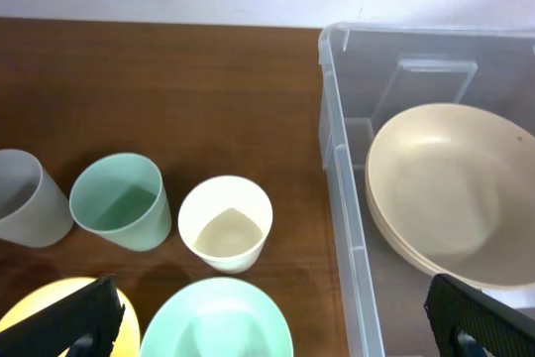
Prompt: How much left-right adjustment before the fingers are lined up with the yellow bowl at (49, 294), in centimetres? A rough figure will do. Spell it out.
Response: left by nineteen centimetres

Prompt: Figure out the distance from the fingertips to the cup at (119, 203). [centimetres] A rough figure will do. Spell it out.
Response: twenty-nine centimetres

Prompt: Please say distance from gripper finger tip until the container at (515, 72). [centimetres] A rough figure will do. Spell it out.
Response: forty-two centimetres

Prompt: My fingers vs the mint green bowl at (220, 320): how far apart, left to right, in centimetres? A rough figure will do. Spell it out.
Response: left by five centimetres

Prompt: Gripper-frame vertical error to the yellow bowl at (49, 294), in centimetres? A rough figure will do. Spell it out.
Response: down by thirteen centimetres

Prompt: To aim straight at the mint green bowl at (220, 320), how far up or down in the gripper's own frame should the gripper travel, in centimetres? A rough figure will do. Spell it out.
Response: down by eighteen centimetres

